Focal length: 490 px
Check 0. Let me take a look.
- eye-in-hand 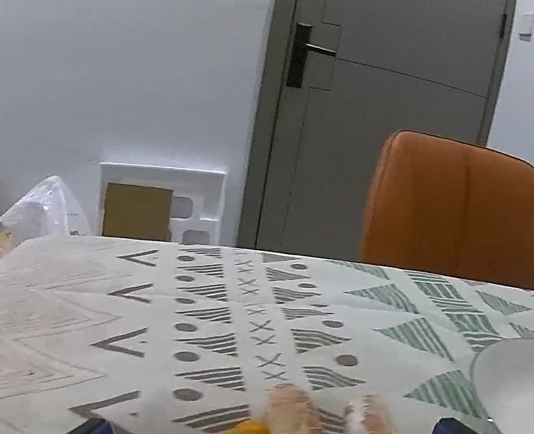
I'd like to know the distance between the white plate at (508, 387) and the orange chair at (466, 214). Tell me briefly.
Approximately 0.56m.
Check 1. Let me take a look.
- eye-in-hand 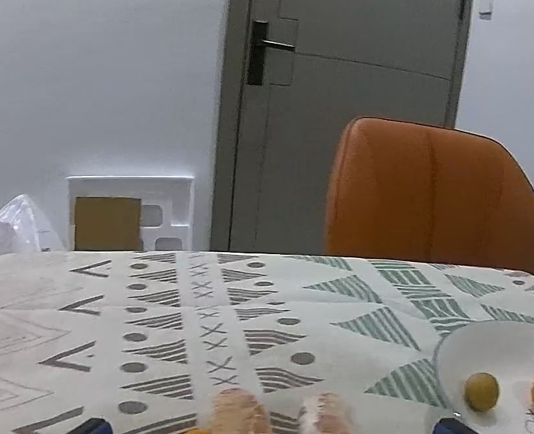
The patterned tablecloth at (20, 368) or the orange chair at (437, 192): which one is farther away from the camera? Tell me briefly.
That would be the orange chair.
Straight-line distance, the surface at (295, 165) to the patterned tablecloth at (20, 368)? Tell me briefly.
Roughly 1.50m.
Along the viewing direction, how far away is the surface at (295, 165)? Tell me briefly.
The depth is 1.74m.
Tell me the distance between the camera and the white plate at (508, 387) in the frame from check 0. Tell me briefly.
Depth: 0.33m.
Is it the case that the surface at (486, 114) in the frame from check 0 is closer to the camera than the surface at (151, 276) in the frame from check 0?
No.
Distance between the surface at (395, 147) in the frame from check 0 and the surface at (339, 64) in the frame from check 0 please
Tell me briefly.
approx 0.95m
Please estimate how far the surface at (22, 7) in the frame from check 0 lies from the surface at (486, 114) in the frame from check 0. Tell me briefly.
About 1.77m.
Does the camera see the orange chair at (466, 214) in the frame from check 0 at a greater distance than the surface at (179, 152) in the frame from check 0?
No.
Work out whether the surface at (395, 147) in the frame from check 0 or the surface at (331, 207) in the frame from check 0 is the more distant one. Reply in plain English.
The surface at (331, 207) in the frame from check 0, by depth.
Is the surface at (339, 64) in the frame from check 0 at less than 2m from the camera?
Yes.
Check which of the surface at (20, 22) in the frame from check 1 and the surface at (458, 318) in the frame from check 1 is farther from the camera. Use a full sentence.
The surface at (20, 22) in the frame from check 1 is deeper.
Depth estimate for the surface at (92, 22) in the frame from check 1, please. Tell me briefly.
Its depth is about 1.51m.
